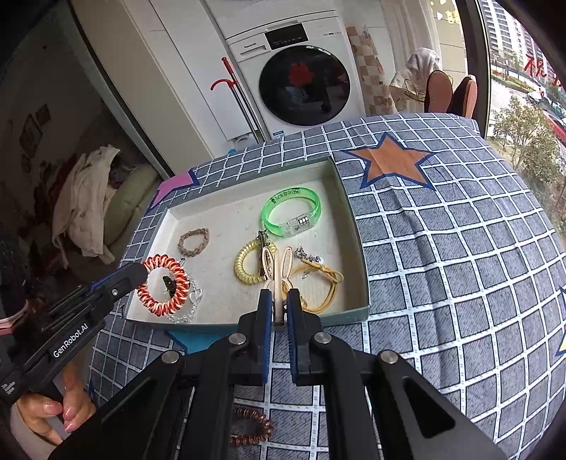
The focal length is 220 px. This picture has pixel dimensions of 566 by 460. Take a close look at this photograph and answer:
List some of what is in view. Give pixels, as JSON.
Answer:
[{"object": "orange-and-white coil hair tie", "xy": [163, 283]}, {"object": "copper coil tie", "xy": [251, 428]}, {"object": "brown braided band", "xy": [194, 241]}, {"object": "yellow coil tie", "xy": [249, 265]}, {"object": "green bangle", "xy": [294, 212]}, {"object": "yellow cord bracelet", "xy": [325, 283]}]

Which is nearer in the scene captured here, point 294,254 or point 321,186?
point 294,254

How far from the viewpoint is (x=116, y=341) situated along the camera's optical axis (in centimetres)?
25.4

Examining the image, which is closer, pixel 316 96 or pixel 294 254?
pixel 294 254

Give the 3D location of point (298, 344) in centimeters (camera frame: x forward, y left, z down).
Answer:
(7.5, -0.8, 3.8)

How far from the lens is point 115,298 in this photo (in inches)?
5.16

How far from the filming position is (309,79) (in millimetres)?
904

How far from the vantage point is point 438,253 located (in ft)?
0.567

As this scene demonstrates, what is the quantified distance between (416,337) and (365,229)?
0.418 ft

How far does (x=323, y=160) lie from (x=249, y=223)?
132 mm

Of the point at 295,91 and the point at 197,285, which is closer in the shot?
the point at 197,285

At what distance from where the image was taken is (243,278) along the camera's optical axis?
232 millimetres

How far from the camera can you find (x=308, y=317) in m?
0.092

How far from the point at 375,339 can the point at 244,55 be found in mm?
1236

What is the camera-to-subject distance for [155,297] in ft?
0.897

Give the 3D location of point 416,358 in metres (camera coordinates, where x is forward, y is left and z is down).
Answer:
(0.131, -0.113, 0.095)

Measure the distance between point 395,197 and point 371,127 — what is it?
20.0 centimetres

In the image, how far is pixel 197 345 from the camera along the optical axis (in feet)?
0.680
